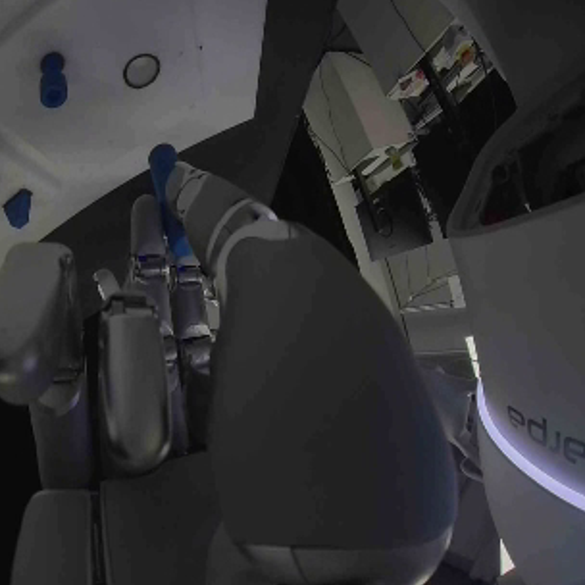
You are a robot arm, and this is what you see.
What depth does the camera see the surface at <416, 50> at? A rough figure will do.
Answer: 74 cm
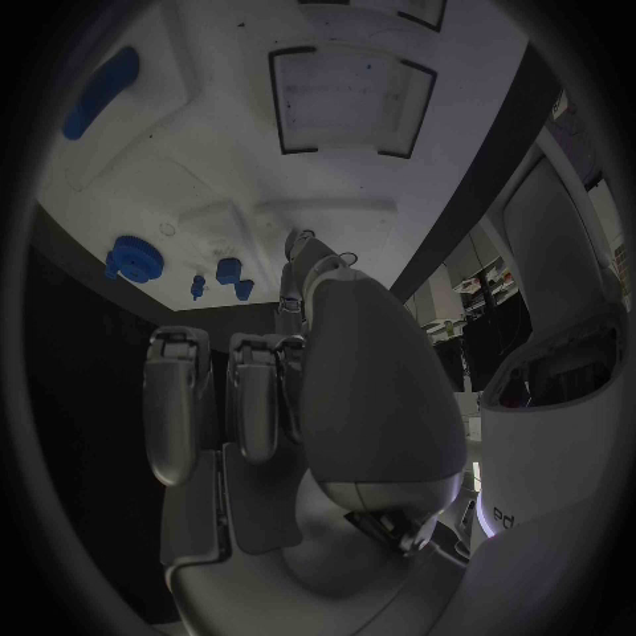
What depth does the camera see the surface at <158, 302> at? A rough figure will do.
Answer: 24 cm
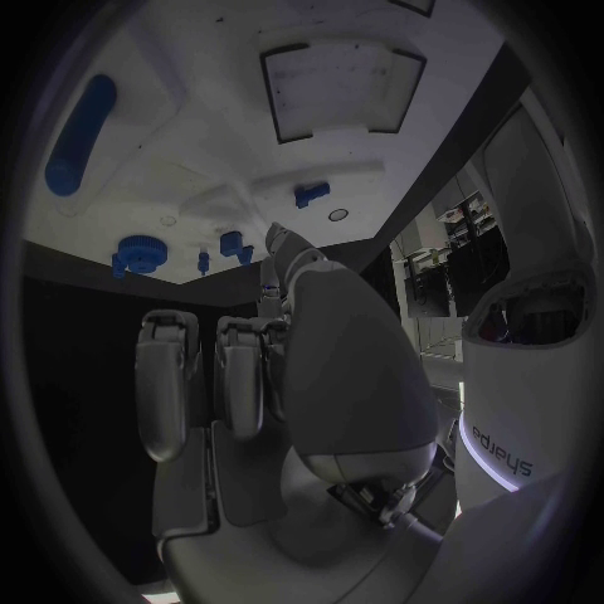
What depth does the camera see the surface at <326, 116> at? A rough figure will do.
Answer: 6 cm
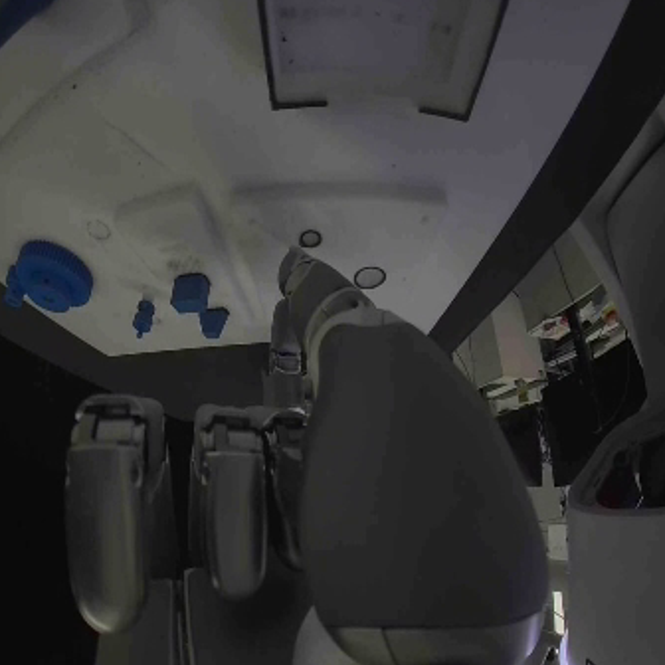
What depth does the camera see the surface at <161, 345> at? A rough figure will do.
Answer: 25 cm
